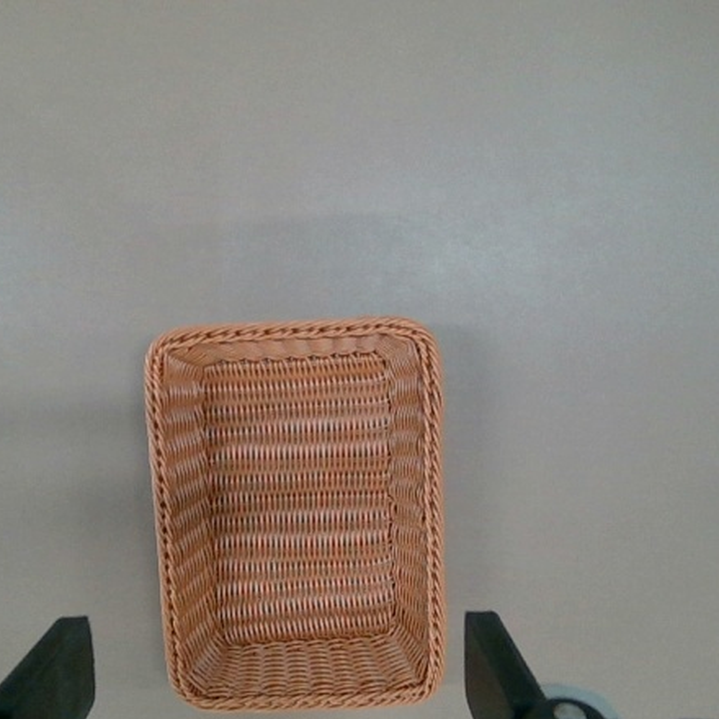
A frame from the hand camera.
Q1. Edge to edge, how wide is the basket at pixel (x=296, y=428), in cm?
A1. Just about 23.9 centimeters.

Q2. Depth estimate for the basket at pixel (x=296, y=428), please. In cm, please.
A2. Approximately 58.1 centimeters.

